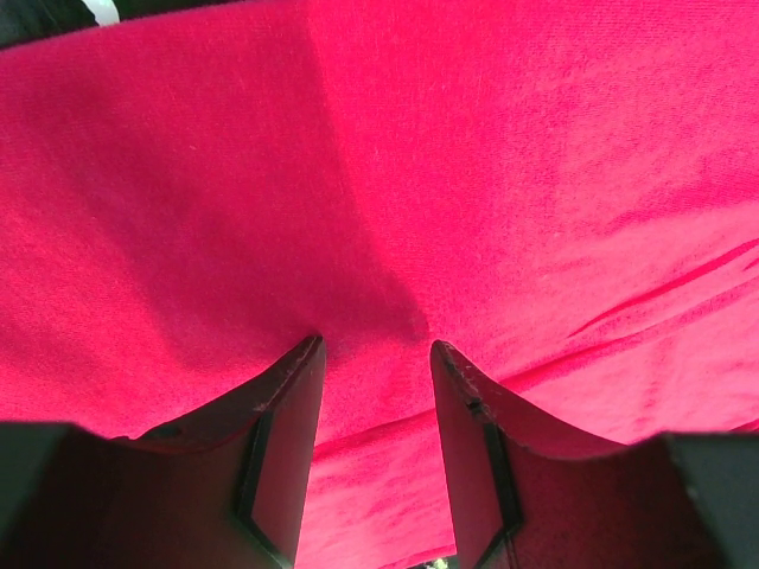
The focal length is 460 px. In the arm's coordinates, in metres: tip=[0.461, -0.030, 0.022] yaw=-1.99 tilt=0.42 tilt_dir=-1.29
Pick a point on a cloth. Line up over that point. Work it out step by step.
Cloth: pixel (512, 180)
Going straight down, the gripper lands at: (371, 340)
Gap right in the image ≈ 0.041 m
Gap up in the image ≈ 0.052 m
Image right, in the arm's axes = (cos(yaw), sin(yaw)) = (cos(-1.99), sin(-1.99)) = (-0.407, -0.913)
Image up, in the arm's axes = (-sin(yaw), cos(yaw)) = (0.913, -0.407)
Move = gap right × image right + gap up × image up = 0.041 × (-0.407, -0.913) + 0.052 × (0.913, -0.407) = (0.031, -0.059) m
Goal = tip + move = (0.461, -0.030) + (0.031, -0.059) = (0.492, -0.089) m
Length of the move = √(0.031² + (-0.059)²) = 0.067 m
Lined up to begin with (within 0.02 m)? 0.067 ≥ 0.02, so no
